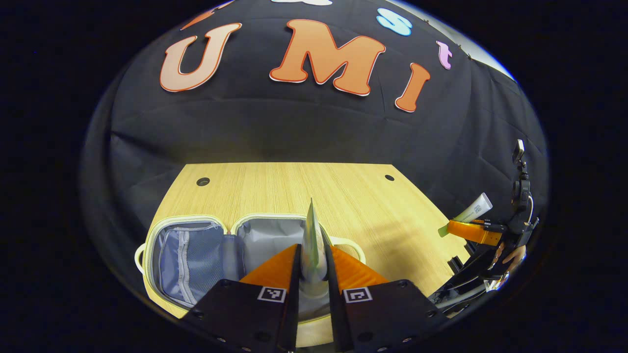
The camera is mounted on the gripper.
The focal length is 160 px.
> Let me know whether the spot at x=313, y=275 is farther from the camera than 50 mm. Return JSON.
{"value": true}
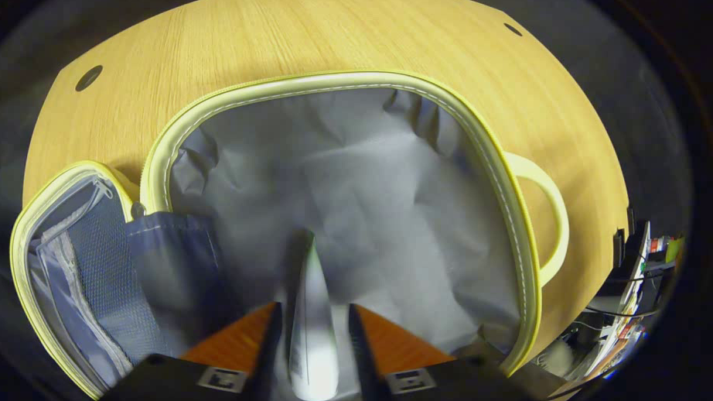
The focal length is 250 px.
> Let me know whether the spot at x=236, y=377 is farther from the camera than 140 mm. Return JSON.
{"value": false}
